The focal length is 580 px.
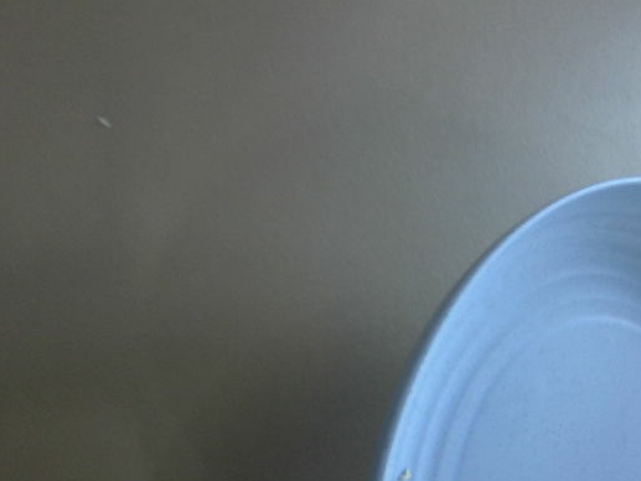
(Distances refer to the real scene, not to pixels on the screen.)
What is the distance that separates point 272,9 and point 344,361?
0.450 ft

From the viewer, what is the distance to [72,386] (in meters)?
0.18

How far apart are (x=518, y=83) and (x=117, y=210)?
18.3cm

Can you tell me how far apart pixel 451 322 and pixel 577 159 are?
0.15m

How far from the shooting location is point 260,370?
0.685ft

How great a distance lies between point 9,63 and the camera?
188 millimetres

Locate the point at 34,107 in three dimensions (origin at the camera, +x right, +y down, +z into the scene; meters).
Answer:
(-0.093, -0.043, 0.189)

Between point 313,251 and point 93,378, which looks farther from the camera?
point 313,251

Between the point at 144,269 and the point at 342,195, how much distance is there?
80mm

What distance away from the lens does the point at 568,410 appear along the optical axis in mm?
192

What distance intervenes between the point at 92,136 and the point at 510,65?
0.18 metres

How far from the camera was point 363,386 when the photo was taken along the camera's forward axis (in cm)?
22.3

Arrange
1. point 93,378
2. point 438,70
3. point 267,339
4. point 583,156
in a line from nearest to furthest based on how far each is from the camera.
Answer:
point 93,378
point 267,339
point 438,70
point 583,156

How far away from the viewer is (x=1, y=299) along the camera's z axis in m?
0.18

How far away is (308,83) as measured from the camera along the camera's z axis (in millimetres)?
225

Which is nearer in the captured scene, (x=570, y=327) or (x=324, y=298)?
(x=570, y=327)

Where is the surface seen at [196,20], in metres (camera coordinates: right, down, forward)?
(-0.045, -0.079, 0.211)

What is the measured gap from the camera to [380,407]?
22.5 cm

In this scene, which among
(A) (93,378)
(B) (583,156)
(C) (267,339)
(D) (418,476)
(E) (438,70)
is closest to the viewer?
(D) (418,476)

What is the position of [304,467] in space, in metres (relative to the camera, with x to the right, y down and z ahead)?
(-0.006, 0.085, 0.212)

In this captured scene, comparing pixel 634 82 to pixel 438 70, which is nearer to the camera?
pixel 438 70

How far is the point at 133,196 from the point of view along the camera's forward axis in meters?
0.20

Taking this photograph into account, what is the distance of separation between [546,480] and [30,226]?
18.7cm
